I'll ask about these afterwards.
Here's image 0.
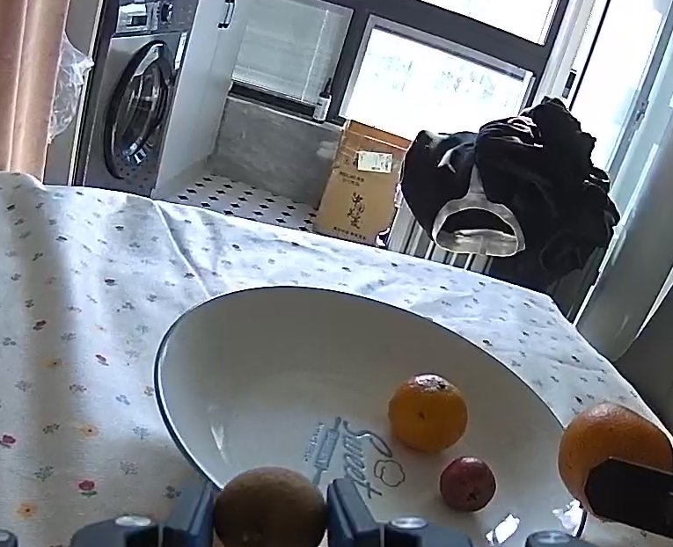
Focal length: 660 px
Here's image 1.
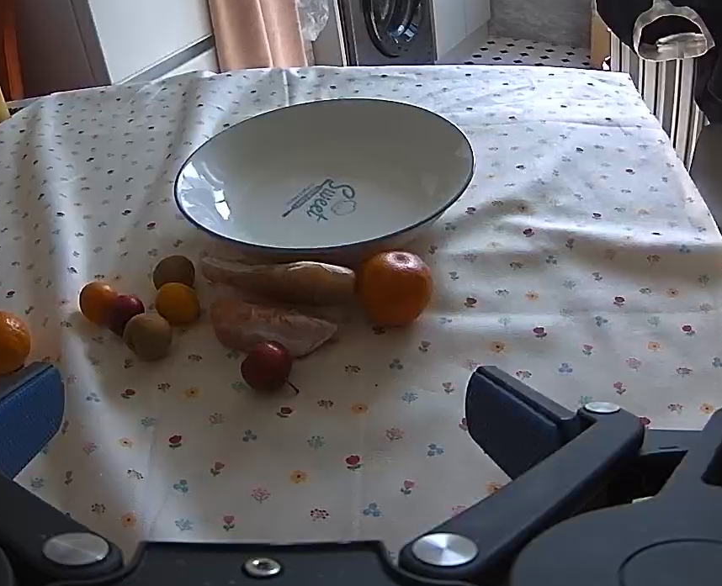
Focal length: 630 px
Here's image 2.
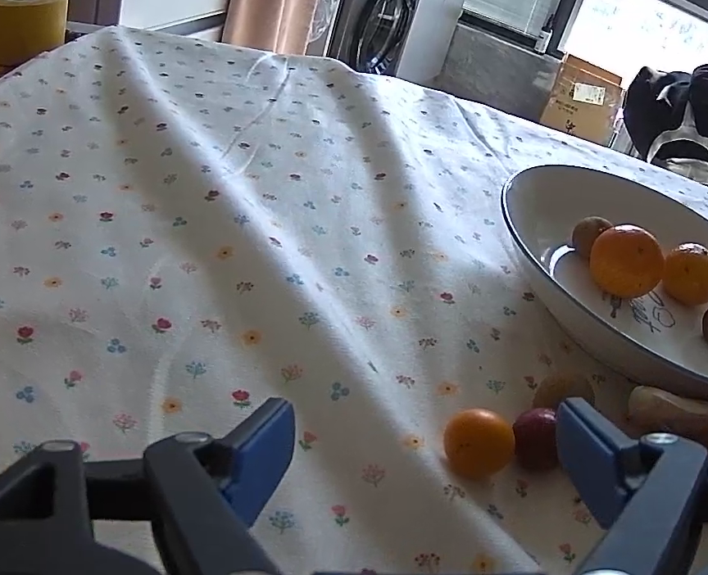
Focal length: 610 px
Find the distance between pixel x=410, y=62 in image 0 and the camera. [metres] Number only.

2.82

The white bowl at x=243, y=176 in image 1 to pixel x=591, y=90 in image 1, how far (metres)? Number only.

0.36

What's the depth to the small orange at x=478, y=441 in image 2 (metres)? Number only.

0.21

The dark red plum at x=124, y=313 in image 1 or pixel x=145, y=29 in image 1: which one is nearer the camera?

dark red plum at x=124, y=313 in image 1

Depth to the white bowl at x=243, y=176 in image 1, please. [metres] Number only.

0.47

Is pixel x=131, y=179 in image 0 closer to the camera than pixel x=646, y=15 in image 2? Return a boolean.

True

